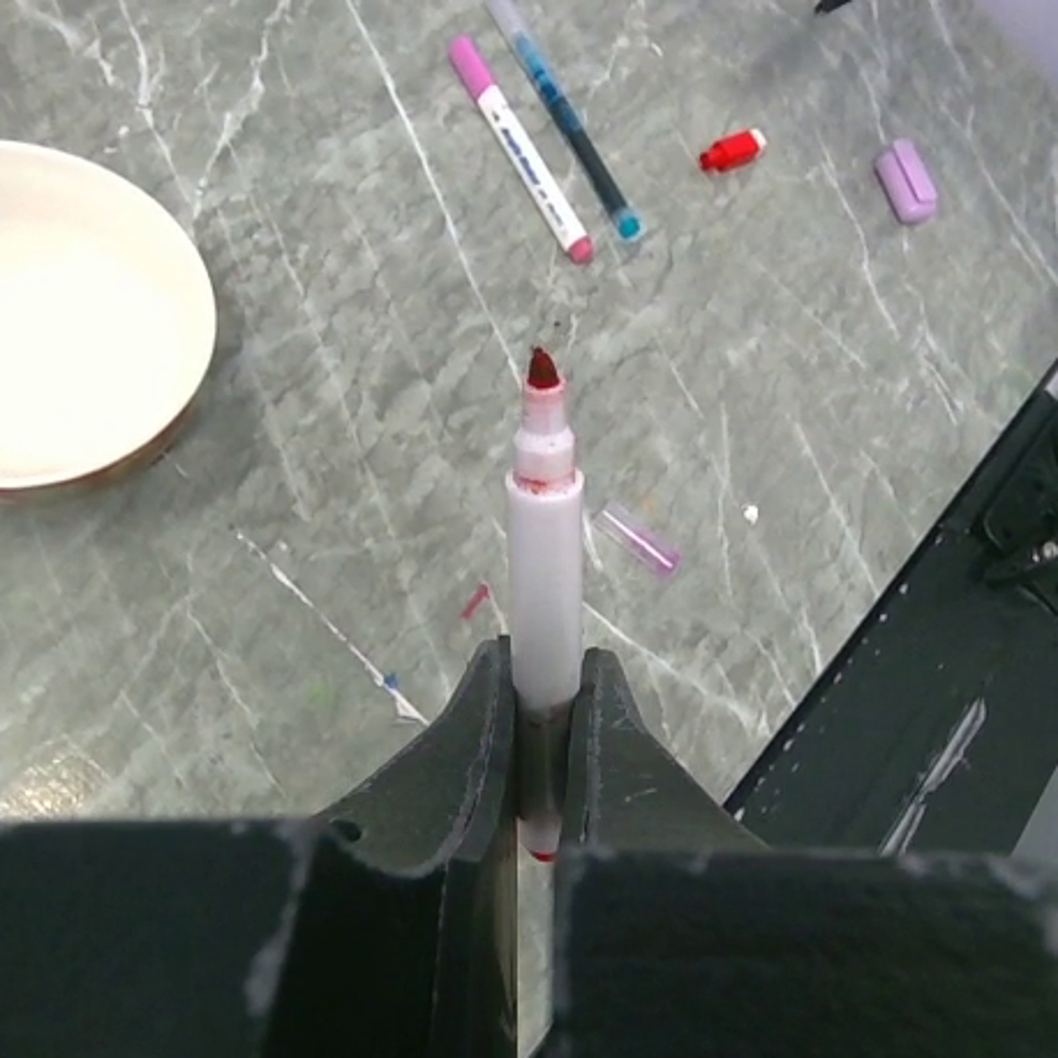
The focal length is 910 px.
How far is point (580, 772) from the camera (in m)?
0.093
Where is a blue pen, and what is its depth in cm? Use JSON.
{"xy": [629, 225], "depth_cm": 43.2}
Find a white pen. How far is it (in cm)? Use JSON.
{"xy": [546, 486], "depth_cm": 10.2}
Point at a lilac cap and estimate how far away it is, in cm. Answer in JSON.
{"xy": [465, 56], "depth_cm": 42.3}
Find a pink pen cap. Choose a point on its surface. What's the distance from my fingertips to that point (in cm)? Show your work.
Where the fingertips would meet: pixel (561, 668), depth ≈ 14.9 cm
Pink pen cap: pixel (911, 190), depth ≈ 50.1 cm
Forward = object depth - fingertip depth = 50.1 - 14.9 = 35.2 cm
Right of the fingertips ≈ 18.1 cm
Down from the fingertips ≈ -22.4 cm
Distance = sqrt(forward^2 + right^2 + down^2) = sqrt(35.2^2 + 18.1^2 + (-22.4)^2) = 45.5 cm
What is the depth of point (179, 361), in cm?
29.7
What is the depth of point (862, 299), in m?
0.482
